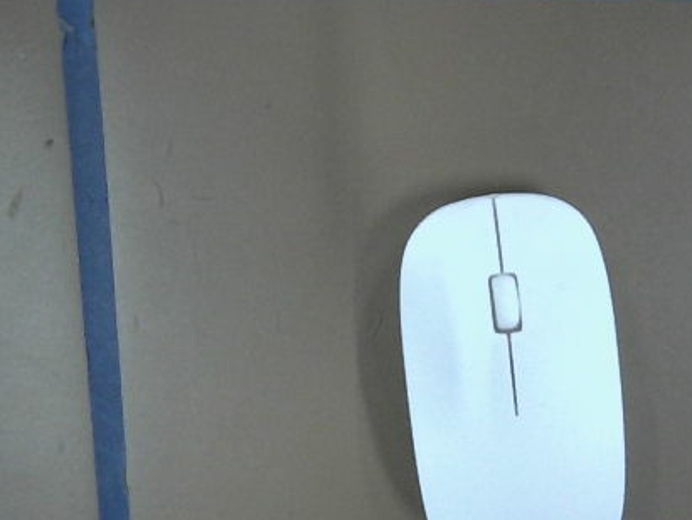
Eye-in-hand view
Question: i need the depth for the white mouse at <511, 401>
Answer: 8.2in

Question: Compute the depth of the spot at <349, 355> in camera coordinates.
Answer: 9.3in

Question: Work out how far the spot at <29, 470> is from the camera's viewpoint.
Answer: 10.1in

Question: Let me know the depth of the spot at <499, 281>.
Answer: 8.0in

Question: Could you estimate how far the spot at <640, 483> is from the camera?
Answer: 9.2in

